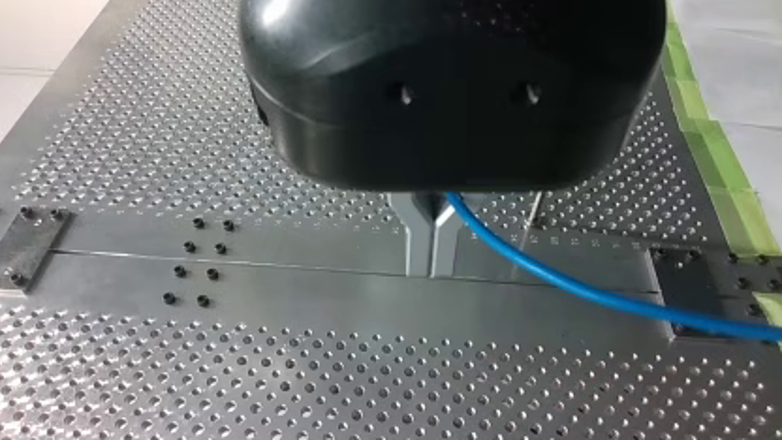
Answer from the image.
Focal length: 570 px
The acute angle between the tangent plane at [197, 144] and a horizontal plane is 0 degrees.
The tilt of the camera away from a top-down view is 42 degrees.
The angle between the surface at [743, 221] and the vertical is 90 degrees.
